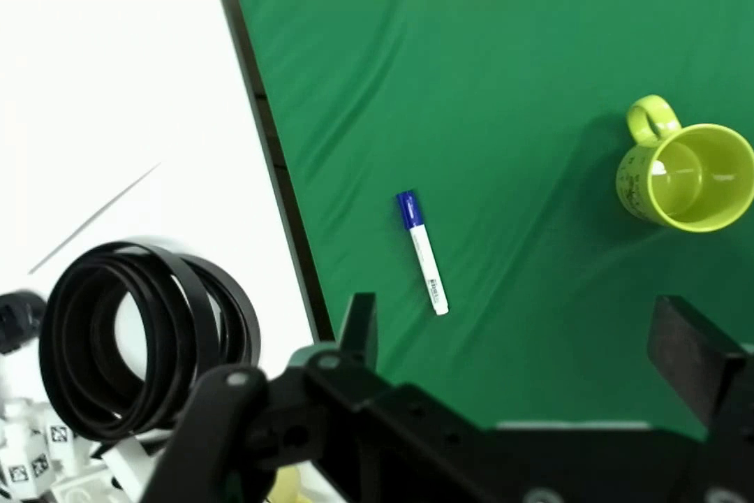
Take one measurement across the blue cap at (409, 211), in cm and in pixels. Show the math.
Physical span ≈ 3.7 cm
Edge pixels: (403, 191), (415, 227)
Span in the image = √((415 - 403)² + (227 - 191)²) = 38 px
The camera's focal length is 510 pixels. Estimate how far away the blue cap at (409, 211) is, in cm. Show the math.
Depth = focal length × physical span / span in the image = 510 × 3.7 / 38 = 49.7 cm
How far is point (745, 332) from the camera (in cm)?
51.2
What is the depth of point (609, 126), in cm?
49.7
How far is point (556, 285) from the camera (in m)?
0.524
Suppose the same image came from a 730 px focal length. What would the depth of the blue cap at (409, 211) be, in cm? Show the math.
Depth = focal length × physical span / span in the image = 730 × 3.7 / 38 = 71.1 cm
